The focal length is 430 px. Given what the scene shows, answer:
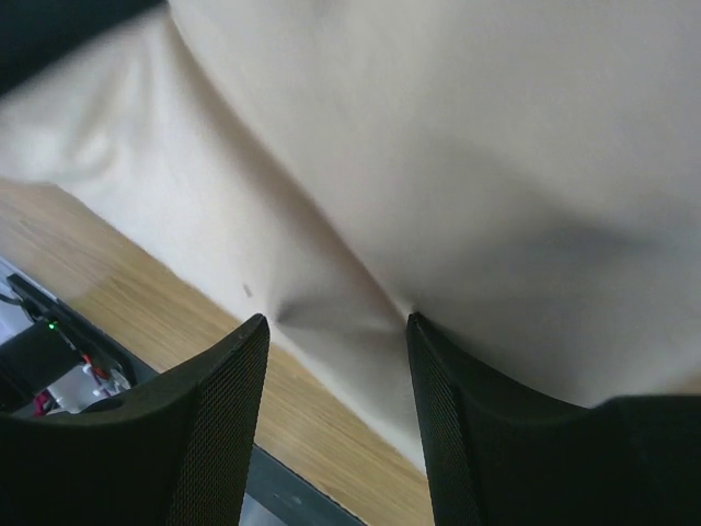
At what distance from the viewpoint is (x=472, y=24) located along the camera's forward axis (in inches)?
3.81

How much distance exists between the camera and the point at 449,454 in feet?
0.284

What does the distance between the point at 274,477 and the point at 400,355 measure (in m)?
0.256

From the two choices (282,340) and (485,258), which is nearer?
(485,258)

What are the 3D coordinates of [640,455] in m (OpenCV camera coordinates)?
(0.023, 0.015, 0.034)

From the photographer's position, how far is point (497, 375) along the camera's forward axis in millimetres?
91

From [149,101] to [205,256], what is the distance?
0.264ft

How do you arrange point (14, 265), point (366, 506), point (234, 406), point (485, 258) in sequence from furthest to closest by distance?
point (14, 265) → point (366, 506) → point (485, 258) → point (234, 406)

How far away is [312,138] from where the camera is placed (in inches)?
5.59

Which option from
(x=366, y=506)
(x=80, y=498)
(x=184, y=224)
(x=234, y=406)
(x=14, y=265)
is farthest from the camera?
(x=14, y=265)

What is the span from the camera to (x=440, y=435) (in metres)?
0.095

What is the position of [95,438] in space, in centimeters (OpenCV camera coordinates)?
(-3.1, 2.1, 5.1)

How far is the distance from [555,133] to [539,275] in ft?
0.137

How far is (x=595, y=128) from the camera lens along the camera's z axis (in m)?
0.096

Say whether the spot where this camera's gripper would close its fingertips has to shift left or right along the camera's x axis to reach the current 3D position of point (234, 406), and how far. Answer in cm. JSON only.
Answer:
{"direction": "left", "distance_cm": 2.3}

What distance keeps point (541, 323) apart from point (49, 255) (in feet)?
1.323

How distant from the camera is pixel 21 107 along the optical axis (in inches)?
7.69

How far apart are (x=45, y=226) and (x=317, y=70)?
12.37 inches

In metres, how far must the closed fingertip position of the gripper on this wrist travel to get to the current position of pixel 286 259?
0.049

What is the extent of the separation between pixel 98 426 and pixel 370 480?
24.9 cm

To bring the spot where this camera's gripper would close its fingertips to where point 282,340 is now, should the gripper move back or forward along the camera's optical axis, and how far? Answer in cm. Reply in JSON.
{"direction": "forward", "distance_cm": 7.9}

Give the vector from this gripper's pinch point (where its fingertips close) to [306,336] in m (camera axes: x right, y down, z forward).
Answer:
(-0.017, 0.016, 0.065)

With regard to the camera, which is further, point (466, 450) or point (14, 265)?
point (14, 265)

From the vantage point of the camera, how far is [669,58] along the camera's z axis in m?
0.082

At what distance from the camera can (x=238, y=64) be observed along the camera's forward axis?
14.2cm

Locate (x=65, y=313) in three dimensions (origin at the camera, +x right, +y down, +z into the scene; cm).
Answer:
(-30.5, 5.1, 44.9)
